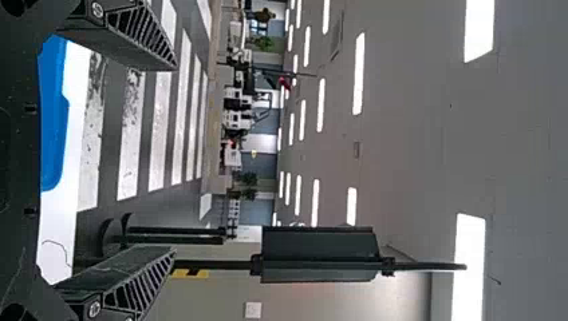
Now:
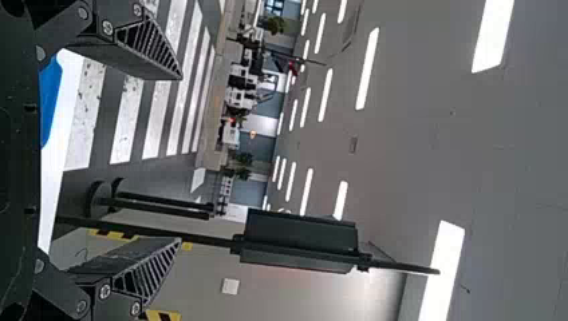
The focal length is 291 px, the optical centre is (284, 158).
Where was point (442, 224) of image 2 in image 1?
[460, 217]
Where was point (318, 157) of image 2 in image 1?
[323, 167]
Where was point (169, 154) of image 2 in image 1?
[174, 183]
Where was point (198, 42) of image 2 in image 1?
[190, 69]
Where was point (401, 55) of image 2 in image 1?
[390, 55]
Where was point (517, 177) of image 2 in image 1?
[530, 158]
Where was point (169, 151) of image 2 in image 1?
[174, 181]
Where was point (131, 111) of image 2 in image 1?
[133, 146]
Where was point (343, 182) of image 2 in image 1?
[351, 189]
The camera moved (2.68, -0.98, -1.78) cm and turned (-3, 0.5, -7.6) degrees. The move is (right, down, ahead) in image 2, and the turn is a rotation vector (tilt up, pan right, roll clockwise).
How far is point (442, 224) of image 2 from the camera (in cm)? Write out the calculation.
In image 1: (460, 217)
Lens distortion: small
With the camera's turn undone = (460, 217) rotated by (3, -0.5, 7.6) degrees = (446, 223)
Parallax in x = 446 - 442 = 4 px, too small to triangulate
Estimated depth ≈ 223.3 cm
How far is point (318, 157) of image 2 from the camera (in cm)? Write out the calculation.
In image 1: (323, 167)
Lens distortion: small
With the camera's turn undone = (323, 167) rotated by (3, -0.5, 7.6) degrees = (320, 157)
Parallax in x = 320 - 318 = 2 px, too small to triangulate
Estimated depth ≈ 635.1 cm
